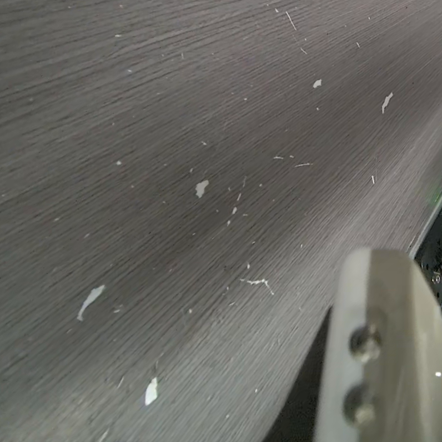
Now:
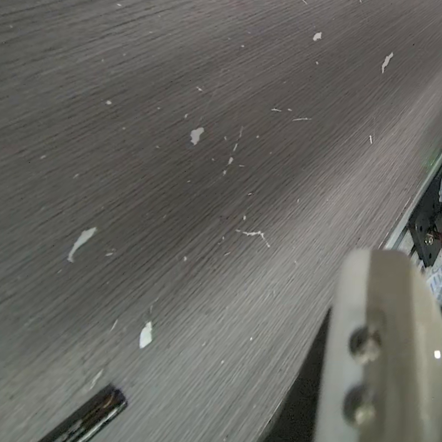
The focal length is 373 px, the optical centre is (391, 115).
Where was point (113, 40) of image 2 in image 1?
[124, 104]
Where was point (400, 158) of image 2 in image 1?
[403, 196]
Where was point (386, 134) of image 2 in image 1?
[388, 173]
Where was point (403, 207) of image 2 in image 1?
[408, 245]
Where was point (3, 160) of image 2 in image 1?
[20, 225]
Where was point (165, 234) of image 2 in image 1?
[171, 287]
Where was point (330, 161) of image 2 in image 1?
[333, 204]
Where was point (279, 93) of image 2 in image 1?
[281, 140]
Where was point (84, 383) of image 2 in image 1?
out of view
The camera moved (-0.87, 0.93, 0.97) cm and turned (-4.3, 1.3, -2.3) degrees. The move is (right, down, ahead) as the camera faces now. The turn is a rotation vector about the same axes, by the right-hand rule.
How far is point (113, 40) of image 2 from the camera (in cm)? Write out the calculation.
In image 1: (124, 104)
Lens distortion: small, but non-square pixels can throw off triangulation
Estimated depth ≈ 19.9 cm
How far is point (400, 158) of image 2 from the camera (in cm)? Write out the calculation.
In image 1: (403, 196)
Lens distortion: small, but non-square pixels can throw off triangulation
Estimated depth ≈ 43.9 cm
